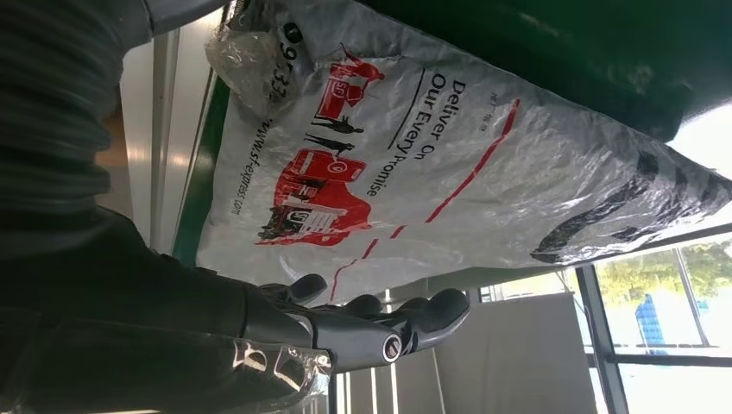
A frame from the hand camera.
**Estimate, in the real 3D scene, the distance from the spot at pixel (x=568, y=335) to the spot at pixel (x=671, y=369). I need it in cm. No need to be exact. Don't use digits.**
Sixty centimetres

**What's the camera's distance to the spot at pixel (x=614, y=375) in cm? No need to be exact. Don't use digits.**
Two hundred sixty-two centimetres

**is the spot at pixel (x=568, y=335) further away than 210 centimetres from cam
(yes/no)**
Yes

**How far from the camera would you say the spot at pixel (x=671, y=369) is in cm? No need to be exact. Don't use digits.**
Two hundred thirty-seven centimetres

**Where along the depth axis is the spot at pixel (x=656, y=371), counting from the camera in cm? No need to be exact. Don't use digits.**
Two hundred forty-three centimetres

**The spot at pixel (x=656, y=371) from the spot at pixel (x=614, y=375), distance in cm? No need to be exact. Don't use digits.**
Twenty-seven centimetres

